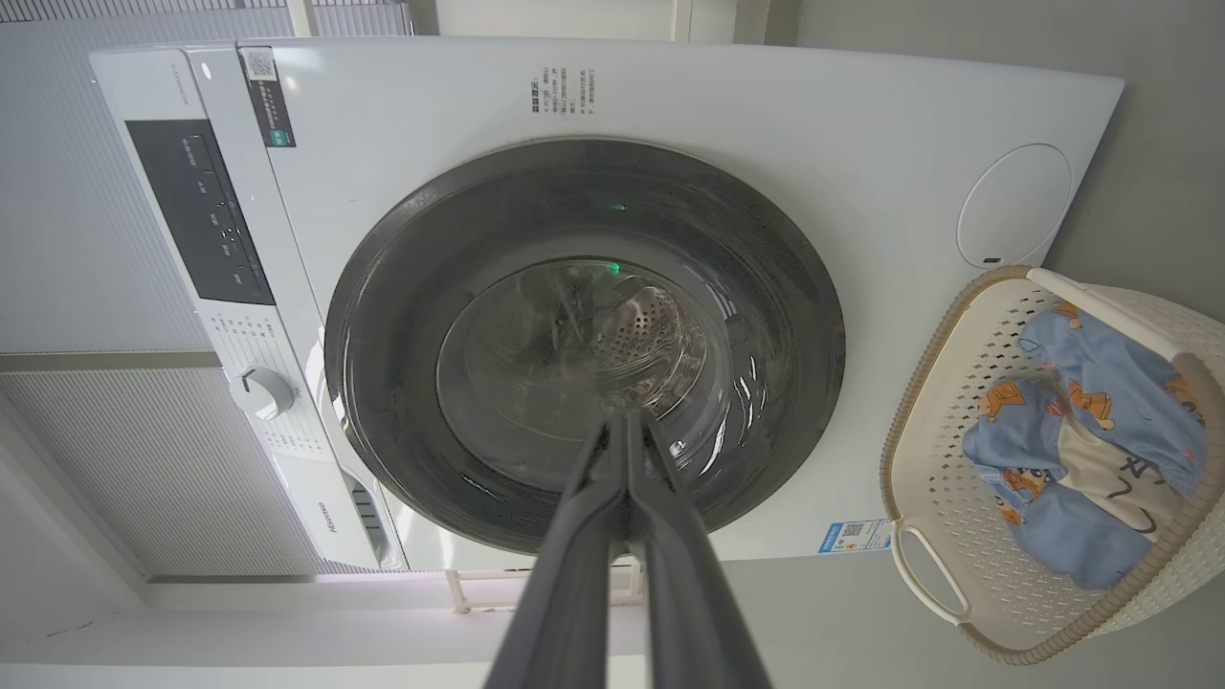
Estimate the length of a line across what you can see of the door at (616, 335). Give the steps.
True span ~ 45.1 cm
Opposite edges: (328, 374), (839, 306)
Span in the image = sqrt((839 - 328)**2 + (374 - 306)**2) = 516 px
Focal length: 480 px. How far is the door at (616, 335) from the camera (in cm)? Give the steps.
Distance from the camera = focal length * true span / span in the image = 480 * 45.1 / 516 = 42.0 cm
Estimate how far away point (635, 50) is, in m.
0.327
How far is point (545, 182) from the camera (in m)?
0.341
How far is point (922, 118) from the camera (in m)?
0.360
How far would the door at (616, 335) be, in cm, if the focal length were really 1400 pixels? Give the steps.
Distance from the camera = focal length * true span / span in the image = 1400 * 45.1 / 516 = 122.4 cm
